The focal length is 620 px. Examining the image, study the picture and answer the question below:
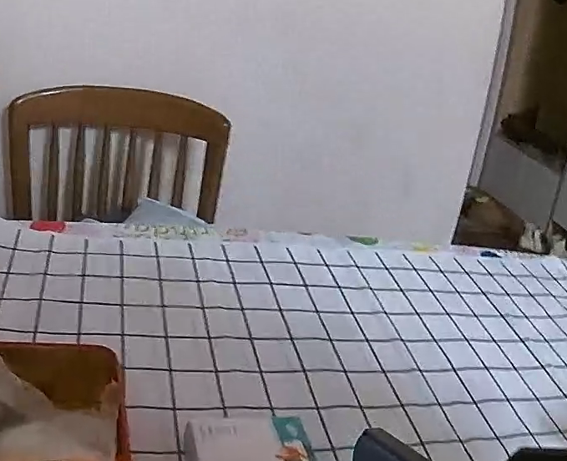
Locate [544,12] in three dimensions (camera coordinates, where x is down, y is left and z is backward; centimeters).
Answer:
(-118.4, -145.9, -305.8)

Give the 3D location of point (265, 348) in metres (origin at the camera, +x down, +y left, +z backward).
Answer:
(0.104, 0.015, -0.547)

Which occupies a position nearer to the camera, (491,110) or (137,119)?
(137,119)

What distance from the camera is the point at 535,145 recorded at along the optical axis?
9.901 ft

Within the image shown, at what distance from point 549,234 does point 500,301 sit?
2386 mm

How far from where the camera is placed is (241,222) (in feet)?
4.910

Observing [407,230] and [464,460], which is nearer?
[464,460]

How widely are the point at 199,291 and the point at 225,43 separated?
83.3cm

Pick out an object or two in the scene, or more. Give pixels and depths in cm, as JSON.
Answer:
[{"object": "wooden chair", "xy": [117, 151], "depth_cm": 127.5}, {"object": "checked tablecloth", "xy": [330, 314], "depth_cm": 62.0}]

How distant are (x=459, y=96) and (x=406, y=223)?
362 millimetres

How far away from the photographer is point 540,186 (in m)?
2.933

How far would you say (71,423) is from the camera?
35.1 centimetres

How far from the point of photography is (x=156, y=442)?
16.42 inches

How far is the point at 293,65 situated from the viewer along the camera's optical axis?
1.371 m

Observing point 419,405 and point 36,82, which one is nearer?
point 419,405

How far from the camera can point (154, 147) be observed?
1.260 metres

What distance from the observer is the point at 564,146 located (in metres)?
2.894

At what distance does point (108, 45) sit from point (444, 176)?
35.59 inches
